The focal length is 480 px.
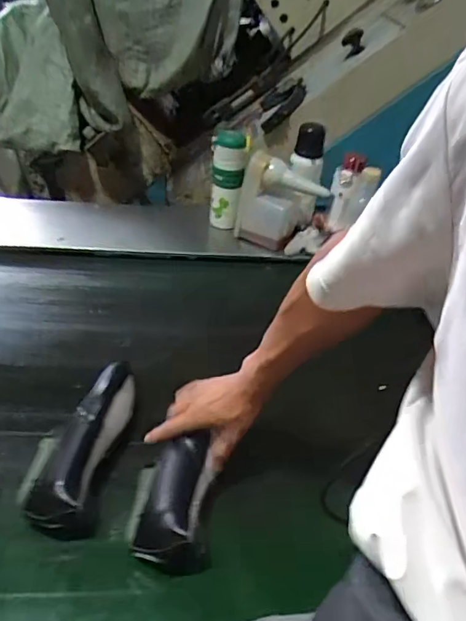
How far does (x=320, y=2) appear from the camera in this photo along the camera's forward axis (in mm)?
1382

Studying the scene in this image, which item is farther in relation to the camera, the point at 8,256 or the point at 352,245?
the point at 8,256

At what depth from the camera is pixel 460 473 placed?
279 mm

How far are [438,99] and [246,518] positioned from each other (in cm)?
55.2

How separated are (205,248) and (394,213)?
0.831 m

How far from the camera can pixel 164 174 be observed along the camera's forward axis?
57.81 inches

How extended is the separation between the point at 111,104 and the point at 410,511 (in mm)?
1150

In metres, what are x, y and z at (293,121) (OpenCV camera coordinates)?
(0.156, -0.488, 1.244)

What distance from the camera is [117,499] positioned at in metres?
0.667

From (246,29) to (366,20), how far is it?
38.3 cm

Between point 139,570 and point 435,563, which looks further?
point 139,570

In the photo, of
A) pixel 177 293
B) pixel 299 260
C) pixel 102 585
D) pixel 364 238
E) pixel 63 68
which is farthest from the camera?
pixel 63 68

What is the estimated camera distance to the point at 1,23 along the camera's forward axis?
1.320 metres

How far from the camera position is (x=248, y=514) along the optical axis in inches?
25.15

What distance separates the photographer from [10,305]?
3.099 ft

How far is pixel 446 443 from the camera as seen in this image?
11.44 inches

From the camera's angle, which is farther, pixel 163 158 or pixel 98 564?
pixel 163 158

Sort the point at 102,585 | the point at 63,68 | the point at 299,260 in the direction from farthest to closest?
the point at 63,68, the point at 299,260, the point at 102,585

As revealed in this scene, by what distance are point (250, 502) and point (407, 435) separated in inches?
14.09

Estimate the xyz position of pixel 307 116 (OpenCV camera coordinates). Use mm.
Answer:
(193, -501, 1245)

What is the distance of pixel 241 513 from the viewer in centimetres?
63.9

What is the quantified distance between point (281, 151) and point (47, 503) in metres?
1.048

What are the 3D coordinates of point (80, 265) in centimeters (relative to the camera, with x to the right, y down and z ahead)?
(-32.9, -9.8, 104.1)
